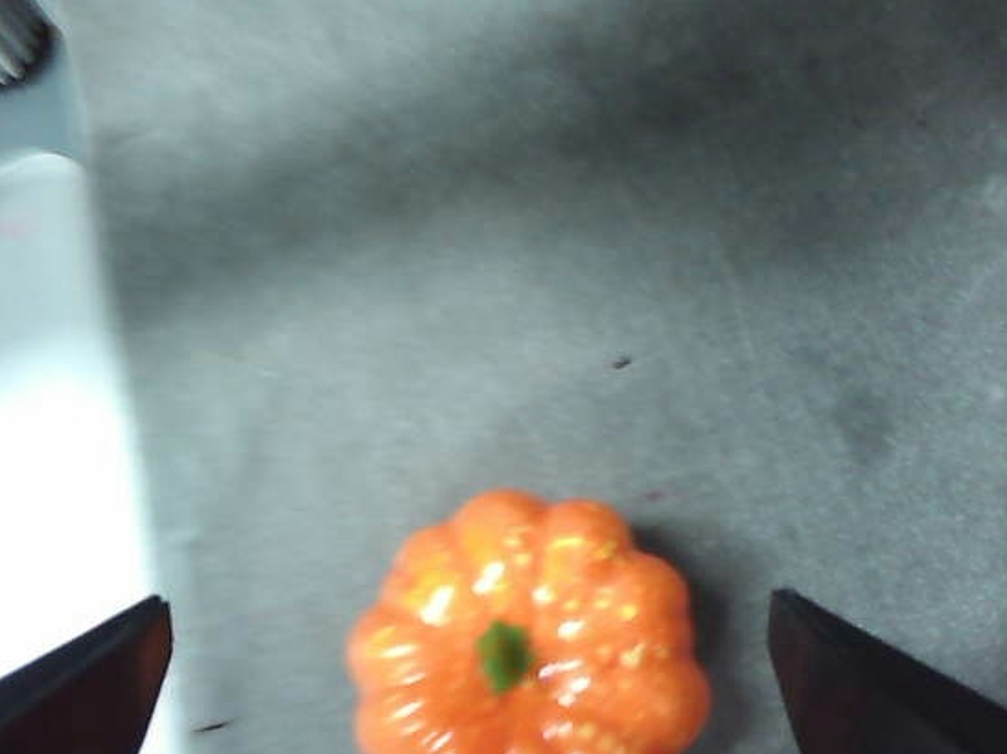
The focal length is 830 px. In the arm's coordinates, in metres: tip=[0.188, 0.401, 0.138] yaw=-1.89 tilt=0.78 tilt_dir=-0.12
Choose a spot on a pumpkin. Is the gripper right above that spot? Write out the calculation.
Pumpkin: pixel (525, 674)
Spot straight below the gripper: (526, 664)
Offset right in the image ≈ -0.001 m
Offset up in the image ≈ -0.001 m
Image right, in the arm's axes = (cos(yaw), sin(yaw)) = (cos(-1.89), sin(-1.89)) = (-0.314, -0.949)
Image up, in the arm's axes = (-sin(yaw), cos(yaw)) = (0.949, -0.314)
Move = offset right × image right + offset up × image up = -0.001 × (-0.314, -0.949) + (-0.001) × (0.949, -0.314) = (-0.001, 0.001) m
Target = tip + move = (0.188, 0.401) + (-0.001, 0.001) = (0.187, 0.402) m
Distance to move = √((-0.001)² + 0.001²) = 0.001 m
Lined up (within 0.02 m)? 0.001 < 0.02, so yes
